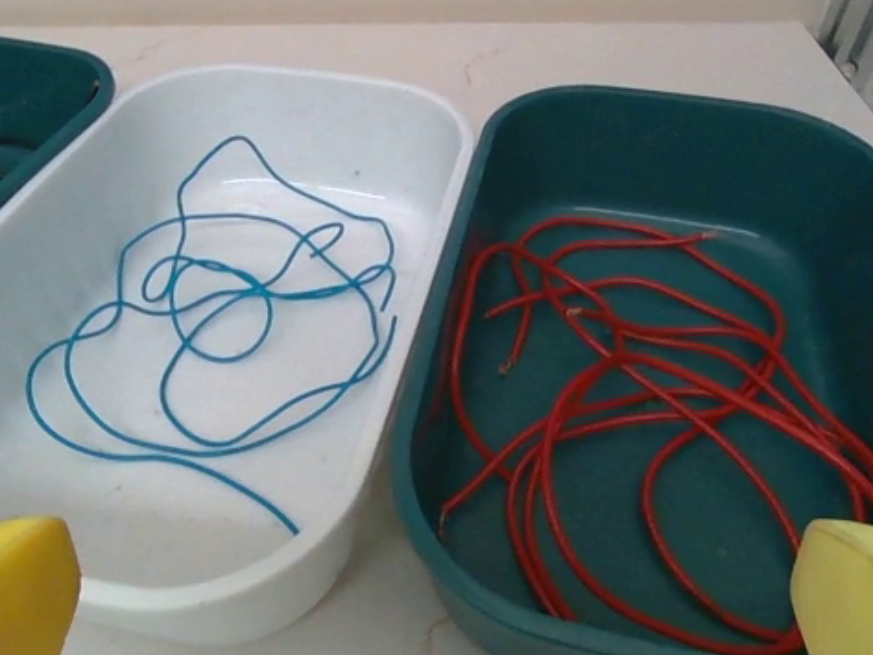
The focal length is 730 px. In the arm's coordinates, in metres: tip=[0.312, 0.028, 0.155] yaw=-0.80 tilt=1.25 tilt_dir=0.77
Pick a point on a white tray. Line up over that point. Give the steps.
White tray: at (113, 585)
Spot straight below the gripper: below the picture
Offset right in the picture ≈ -0.075 m
Offset up in the picture ≈ 0.028 m
Picture right, in the arm's axes = (cos(yaw), sin(yaw)) = (cos(-0.80), sin(-0.80)) = (0.697, -0.717)
Picture up, in the arm's axes = (-sin(yaw), cos(yaw)) = (0.717, 0.697)
Move = offset right · picture right + offset up · picture up = -0.075 · (0.697, -0.717) + 0.028 · (0.717, 0.697) = (-0.032, 0.073) m
New position = tip + move = (0.312, 0.028) + (-0.032, 0.073) = (0.280, 0.101) m
Length of the move = √((-0.032)² + 0.073²) = 0.080 m
Already lined up (within 0.02 m)? 0.080 ≥ 0.02, so no
